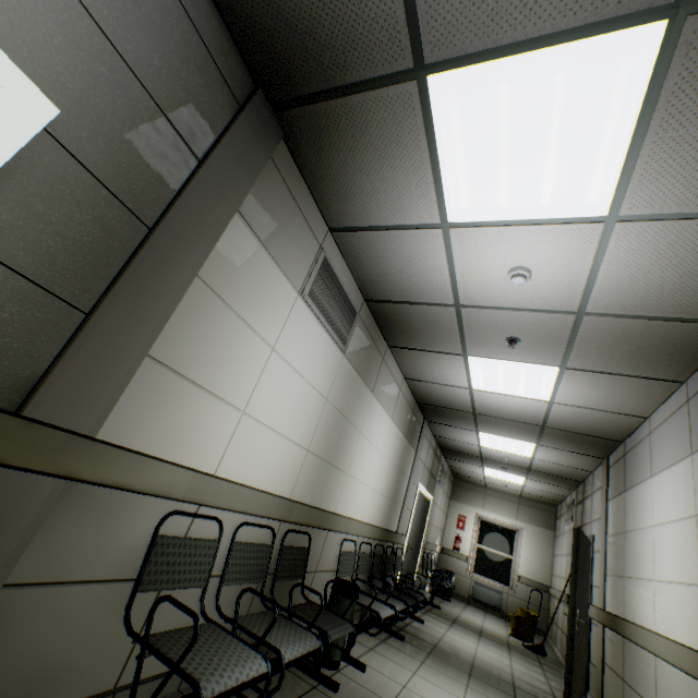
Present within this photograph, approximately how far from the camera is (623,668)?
3848 mm

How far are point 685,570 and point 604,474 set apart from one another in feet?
9.85

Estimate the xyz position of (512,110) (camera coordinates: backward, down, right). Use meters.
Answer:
(-1.79, -1.22, 0.83)

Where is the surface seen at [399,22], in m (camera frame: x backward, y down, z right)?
(-1.62, -1.51, 0.24)

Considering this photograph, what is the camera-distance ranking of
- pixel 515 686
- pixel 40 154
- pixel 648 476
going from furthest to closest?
pixel 515 686 > pixel 648 476 > pixel 40 154

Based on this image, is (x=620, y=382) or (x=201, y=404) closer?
(x=201, y=404)

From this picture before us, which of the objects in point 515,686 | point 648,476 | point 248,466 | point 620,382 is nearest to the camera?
point 248,466

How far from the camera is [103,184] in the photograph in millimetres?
1454

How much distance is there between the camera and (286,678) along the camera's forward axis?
266 centimetres

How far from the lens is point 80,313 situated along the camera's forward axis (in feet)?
4.71

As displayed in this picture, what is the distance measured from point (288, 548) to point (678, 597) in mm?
3267

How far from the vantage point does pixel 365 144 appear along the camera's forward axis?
7.23ft

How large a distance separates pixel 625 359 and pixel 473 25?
306cm

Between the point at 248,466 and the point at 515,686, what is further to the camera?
the point at 515,686

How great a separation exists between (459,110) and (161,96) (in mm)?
1484

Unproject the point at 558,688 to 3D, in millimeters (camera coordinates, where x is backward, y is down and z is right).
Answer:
(-5000, 4867, 3008)

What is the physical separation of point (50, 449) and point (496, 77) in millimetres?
2553

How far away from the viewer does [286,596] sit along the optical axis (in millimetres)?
3127

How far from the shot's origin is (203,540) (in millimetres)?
2102

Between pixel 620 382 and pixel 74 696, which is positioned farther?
pixel 620 382

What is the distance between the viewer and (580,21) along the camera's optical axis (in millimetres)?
1428

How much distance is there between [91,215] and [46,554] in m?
1.40

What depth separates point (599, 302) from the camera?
2742 mm
